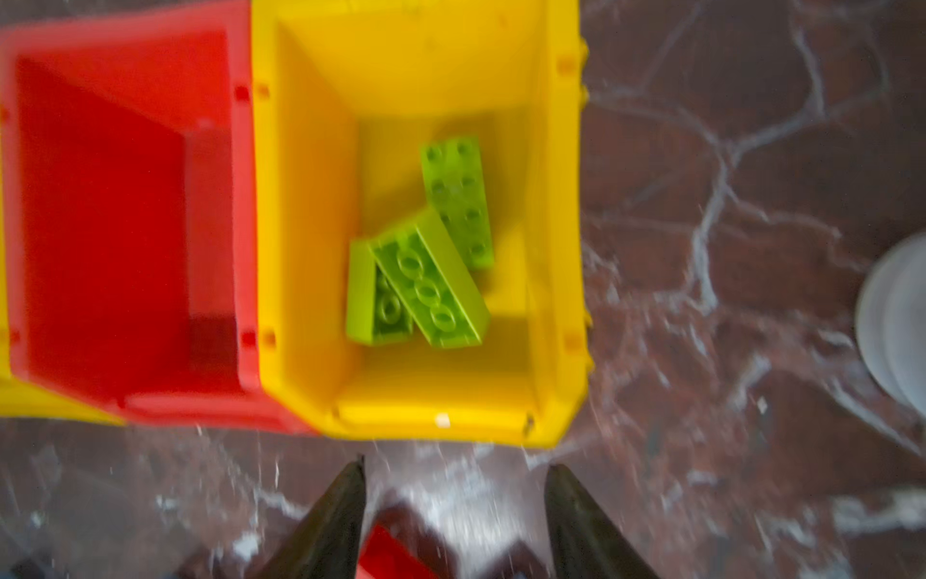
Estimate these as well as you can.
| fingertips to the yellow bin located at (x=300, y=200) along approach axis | 2.9 in |
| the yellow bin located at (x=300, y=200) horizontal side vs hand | left |
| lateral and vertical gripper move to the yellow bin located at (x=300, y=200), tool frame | 2.5 in to the left and 2.3 in up |
